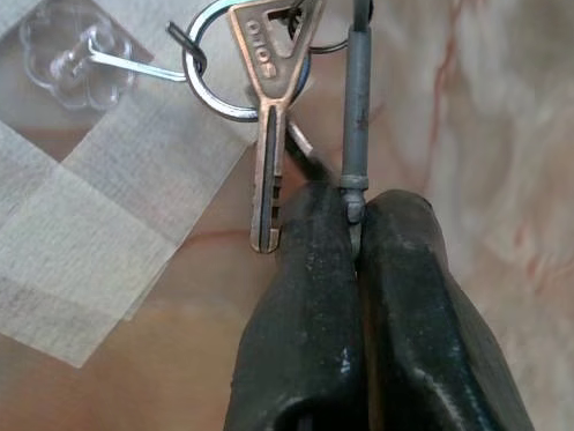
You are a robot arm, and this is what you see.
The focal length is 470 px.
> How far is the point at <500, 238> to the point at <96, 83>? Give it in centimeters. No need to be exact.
Roughly 19 centimeters.
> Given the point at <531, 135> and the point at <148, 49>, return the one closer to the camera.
The point at <148, 49>.
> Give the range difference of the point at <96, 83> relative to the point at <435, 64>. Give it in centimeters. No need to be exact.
Roughly -8 centimeters.
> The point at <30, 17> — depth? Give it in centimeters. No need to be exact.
Roughly 10 centimeters.
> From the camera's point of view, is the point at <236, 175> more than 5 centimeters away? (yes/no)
Yes.
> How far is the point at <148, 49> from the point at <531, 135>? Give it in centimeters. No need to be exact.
Roughly 21 centimeters.
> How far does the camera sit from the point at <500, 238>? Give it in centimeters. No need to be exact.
Roughly 22 centimeters.
